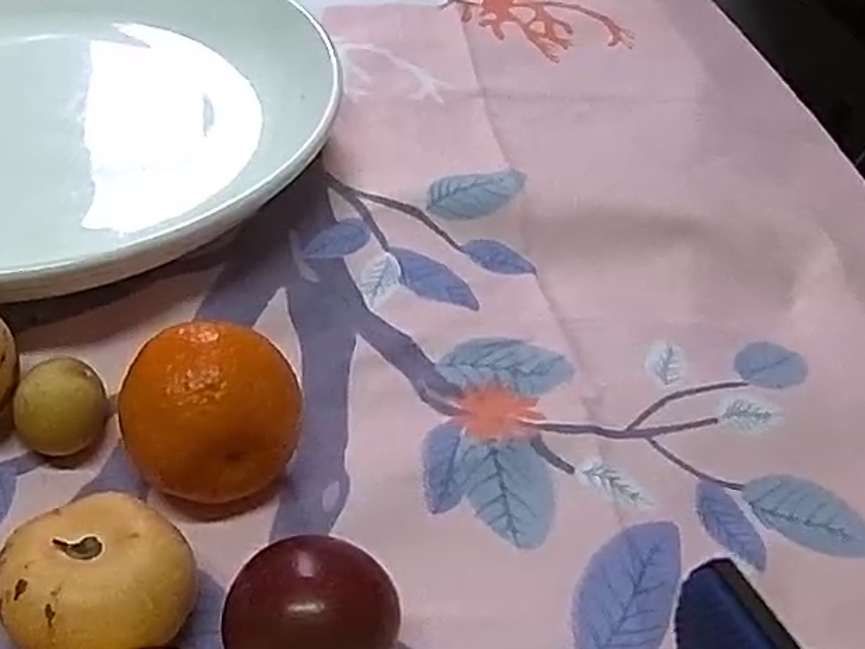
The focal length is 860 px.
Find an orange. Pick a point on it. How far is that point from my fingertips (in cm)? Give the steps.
Where the fingertips would meet: at (330, 564), depth ≈ 12.9 cm
Orange: at (207, 401), depth ≈ 20.1 cm
Forward = object depth - fingertip depth = 20.1 - 12.9 = 7.2 cm
Right of the fingertips ≈ -2.9 cm
Down from the fingertips ≈ -1.9 cm
Total distance = √(forward² + right² + down²) = √(7.2² + (-2.9)² + (-1.9)²) = 8.0 cm
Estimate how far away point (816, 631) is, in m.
0.200
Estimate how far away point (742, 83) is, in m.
0.426
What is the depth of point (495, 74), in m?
0.397
